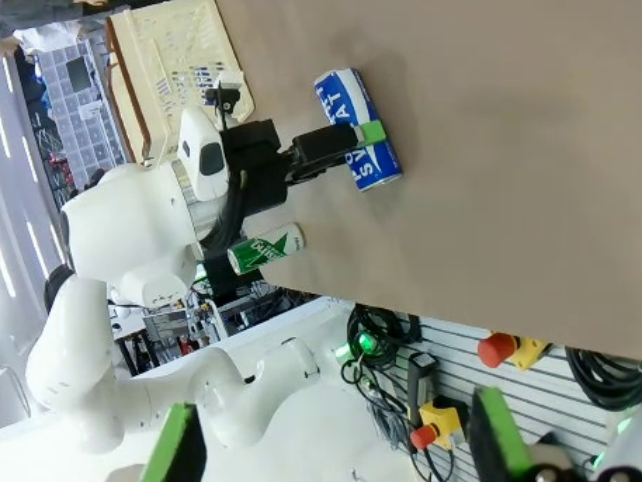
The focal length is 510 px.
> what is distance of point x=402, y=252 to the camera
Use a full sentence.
In camera coordinates, point x=402, y=252 has a depth of 59.5 cm.
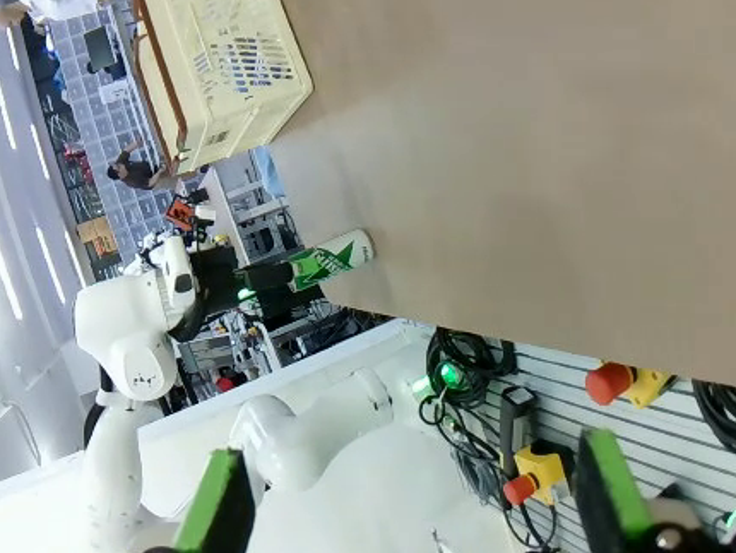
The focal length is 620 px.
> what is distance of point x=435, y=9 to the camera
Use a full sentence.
In camera coordinates, point x=435, y=9 has a depth of 50.5 cm.
